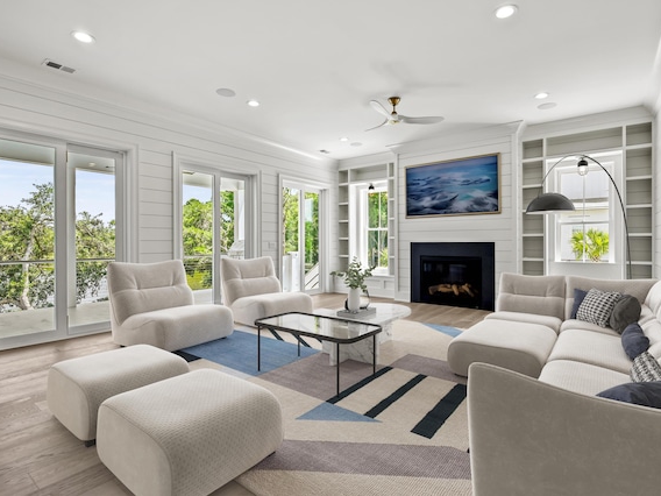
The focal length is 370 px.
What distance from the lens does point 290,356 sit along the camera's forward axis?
11.3 feet

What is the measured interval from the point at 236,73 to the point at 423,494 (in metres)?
3.94

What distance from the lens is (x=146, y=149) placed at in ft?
15.7

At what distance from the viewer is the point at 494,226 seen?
227 inches

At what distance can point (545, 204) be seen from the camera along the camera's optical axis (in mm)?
3518

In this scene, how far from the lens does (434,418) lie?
2.25m

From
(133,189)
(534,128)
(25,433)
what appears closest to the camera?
(25,433)

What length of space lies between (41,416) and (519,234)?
230 inches

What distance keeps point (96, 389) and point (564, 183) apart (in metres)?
6.05

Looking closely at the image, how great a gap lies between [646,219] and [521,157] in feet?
5.91

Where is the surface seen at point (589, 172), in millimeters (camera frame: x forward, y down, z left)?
(5221, -1073, -3702)

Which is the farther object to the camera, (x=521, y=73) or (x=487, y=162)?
(x=487, y=162)

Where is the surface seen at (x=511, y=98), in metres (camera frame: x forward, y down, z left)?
(4.52, -1.84, -2.23)

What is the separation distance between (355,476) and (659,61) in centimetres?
454

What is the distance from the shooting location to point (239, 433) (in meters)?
1.66

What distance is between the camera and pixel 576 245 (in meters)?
5.32

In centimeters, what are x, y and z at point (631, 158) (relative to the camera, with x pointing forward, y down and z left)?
(496, -121, -409)

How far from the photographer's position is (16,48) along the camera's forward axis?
339 centimetres

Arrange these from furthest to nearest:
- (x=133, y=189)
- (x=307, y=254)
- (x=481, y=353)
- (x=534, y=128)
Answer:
(x=307, y=254) > (x=534, y=128) > (x=133, y=189) > (x=481, y=353)

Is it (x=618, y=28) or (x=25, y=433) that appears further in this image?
(x=618, y=28)

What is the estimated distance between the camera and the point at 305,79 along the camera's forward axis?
13.2ft

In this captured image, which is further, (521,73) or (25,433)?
(521,73)

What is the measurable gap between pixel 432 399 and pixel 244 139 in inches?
193
